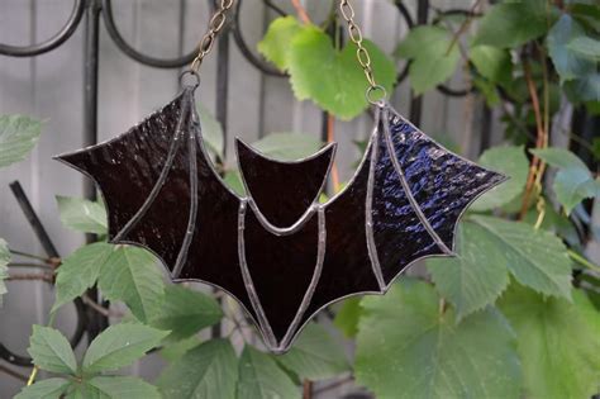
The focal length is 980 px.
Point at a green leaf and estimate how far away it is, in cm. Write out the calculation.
Position in the image: (334, 72)
Opposite edges: (289, 56), (389, 90)
Span in pixels = √((389 - 289)² + (90 - 56)²) = 106 px
Actual span ≈ 7.4 cm
Distance = focal length × actual span / span in pixels = 980 × 7.4 / 106 = 68.4 cm
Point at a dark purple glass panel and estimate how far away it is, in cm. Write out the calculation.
Position in the image: (395, 219)
Opposite edges: (379, 129), (405, 266)
Span in pixels = √((405 - 379)² + (266 - 129)²) = 139 px
Actual span ≈ 7.2 cm
Distance = focal length × actual span / span in pixels = 980 × 7.2 / 139 = 50.8 cm
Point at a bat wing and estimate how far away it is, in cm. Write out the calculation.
Position in the image: (168, 196)
Opposite edges: (125, 133), (255, 318)
Span in pixels = √((255 - 125)² + (318 - 133)²) = 226 px
Actual span ≈ 11.7 cm
Distance = focal length × actual span / span in pixels = 980 × 11.7 / 226 = 50.7 cm
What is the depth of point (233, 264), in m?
0.514
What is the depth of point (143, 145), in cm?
50.7
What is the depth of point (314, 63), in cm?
68.7
